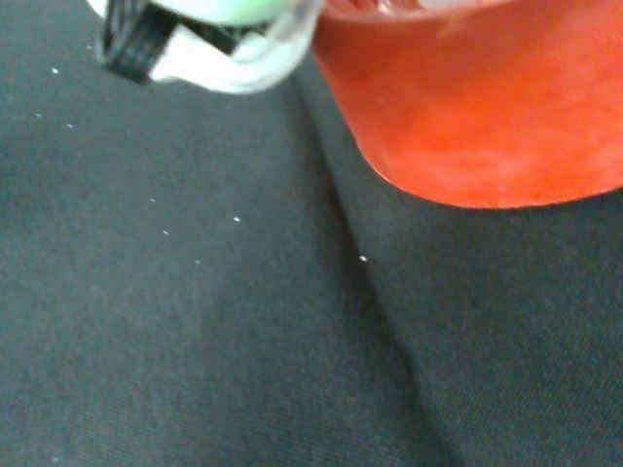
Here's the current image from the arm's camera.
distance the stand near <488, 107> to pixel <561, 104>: 1.3 cm
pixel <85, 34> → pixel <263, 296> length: 15.6 cm
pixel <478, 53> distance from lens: 10.2 cm
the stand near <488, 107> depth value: 11.1 cm
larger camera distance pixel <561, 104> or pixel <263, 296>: pixel <263, 296>
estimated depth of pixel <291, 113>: 17.4 cm
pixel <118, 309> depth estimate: 14.7 cm
